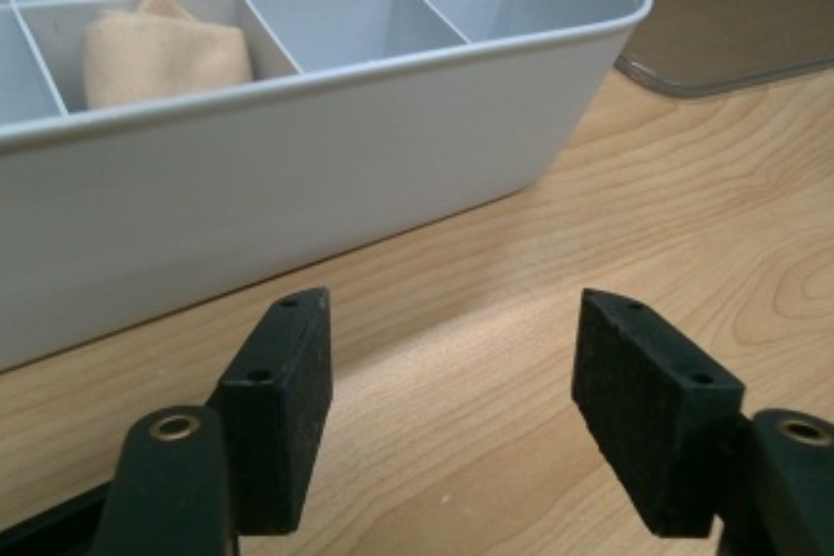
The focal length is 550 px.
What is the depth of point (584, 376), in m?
0.10
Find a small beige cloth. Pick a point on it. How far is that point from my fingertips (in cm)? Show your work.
Where the fingertips would meet: pixel (449, 337), depth ~ 11.4 cm
Small beige cloth: pixel (159, 56), depth ~ 14.7 cm
Forward = object depth - fingertip depth = 14.7 - 11.4 = 3.3 cm
Right of the fingertips ~ -7.6 cm
Down from the fingertips ~ -7.4 cm
Distance = sqrt(forward**2 + right**2 + down**2) = sqrt(3.3**2 + (-7.6)**2 + (-7.4)**2) = 11.1 cm
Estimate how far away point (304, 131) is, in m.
0.13
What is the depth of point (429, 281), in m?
0.19
